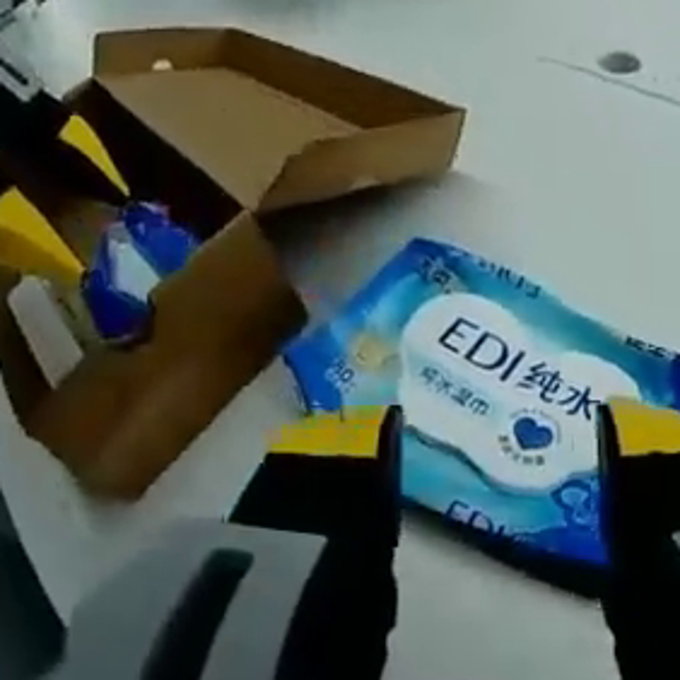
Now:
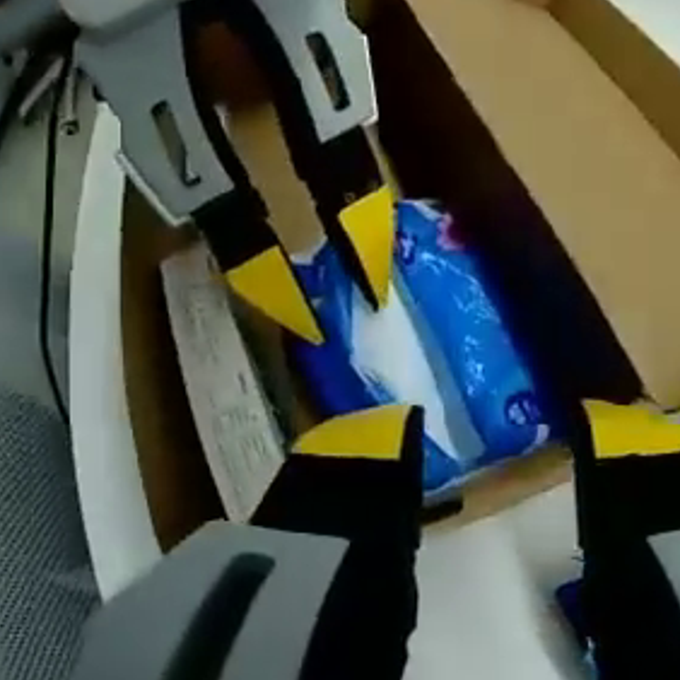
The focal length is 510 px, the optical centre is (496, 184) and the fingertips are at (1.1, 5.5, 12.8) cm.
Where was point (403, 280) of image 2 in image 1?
[143, 247]
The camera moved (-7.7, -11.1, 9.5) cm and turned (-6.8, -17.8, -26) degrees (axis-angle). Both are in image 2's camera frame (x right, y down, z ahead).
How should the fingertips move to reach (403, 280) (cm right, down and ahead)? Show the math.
In image 1: (143, 247)
Lens distortion: too large to triangulate
Depth ≈ 20.2 cm
Right of the camera ≈ -3.8 cm
Down from the camera ≈ 3.9 cm
From the fingertips = (right, down, depth) - fingertips = (-3.8, 3.9, 20.2) - (1.1, 5.5, 12.8) = (-4.9, -1.6, 7.4) cm
Between the fingers? no
